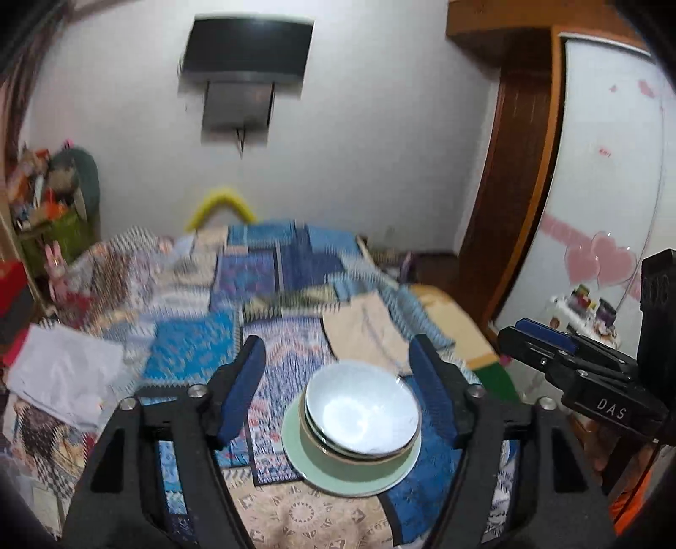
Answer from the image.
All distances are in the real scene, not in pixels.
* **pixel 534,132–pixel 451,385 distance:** 2.31 m.
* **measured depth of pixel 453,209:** 2.22 m.
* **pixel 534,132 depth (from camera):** 1.39 m.
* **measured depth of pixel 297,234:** 0.94 m.
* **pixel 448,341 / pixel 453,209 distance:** 2.04 m.
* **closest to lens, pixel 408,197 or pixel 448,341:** Pixel 448,341.
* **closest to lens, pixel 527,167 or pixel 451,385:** Pixel 451,385.
